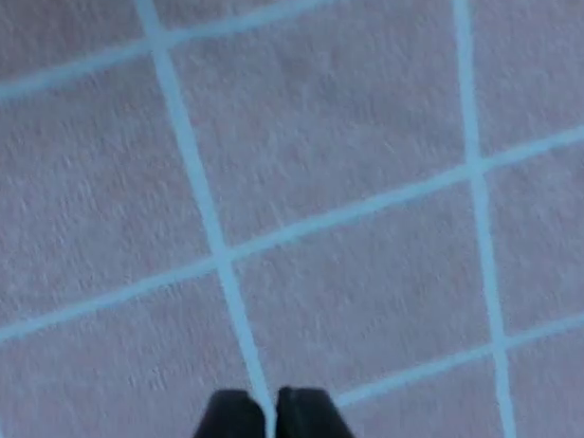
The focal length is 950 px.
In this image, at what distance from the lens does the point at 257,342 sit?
17.3 cm

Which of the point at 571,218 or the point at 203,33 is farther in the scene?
the point at 571,218

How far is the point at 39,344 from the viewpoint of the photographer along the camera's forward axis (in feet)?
0.528

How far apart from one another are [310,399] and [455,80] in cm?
6.9

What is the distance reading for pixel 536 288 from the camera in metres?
0.186

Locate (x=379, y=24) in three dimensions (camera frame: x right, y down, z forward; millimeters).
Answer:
(14, -31, 151)

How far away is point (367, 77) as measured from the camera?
0.155 meters

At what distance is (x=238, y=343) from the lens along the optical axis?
0.566 ft

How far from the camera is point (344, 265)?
0.171 metres

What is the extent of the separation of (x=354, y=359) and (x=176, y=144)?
5.8 centimetres

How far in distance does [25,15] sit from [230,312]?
6.3 centimetres

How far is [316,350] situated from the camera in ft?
0.584

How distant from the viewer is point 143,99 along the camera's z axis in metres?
0.146

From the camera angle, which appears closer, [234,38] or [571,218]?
[234,38]

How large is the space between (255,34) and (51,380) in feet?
0.229

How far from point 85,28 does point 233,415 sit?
0.064 m

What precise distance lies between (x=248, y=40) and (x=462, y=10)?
3.5 cm

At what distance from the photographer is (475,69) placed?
0.160 metres

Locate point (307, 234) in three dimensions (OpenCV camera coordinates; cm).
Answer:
(0.3, 0.3, 16.6)

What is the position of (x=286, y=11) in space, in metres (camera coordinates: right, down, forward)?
(-0.001, -0.032, 0.146)
